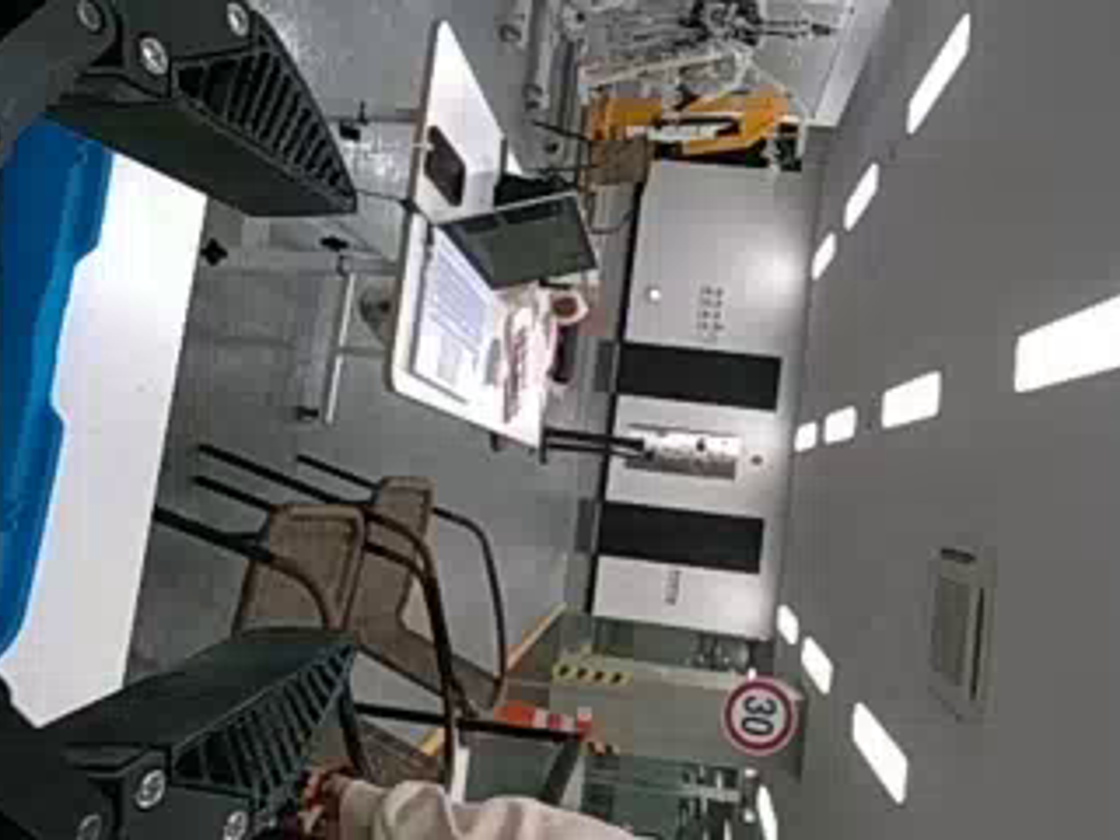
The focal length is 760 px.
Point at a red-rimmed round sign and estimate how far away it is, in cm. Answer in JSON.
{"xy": [761, 722], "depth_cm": 467.7}
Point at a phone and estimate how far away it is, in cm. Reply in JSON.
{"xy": [442, 162], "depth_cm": 120.8}
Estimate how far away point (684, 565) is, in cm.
893.9
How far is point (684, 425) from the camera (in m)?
8.663
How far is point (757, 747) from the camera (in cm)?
467.2
